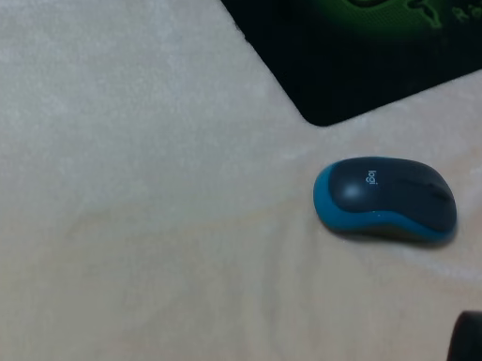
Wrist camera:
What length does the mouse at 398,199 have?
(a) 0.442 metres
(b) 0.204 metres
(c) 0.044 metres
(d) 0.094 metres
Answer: d
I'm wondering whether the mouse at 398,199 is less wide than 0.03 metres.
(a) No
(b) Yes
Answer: a
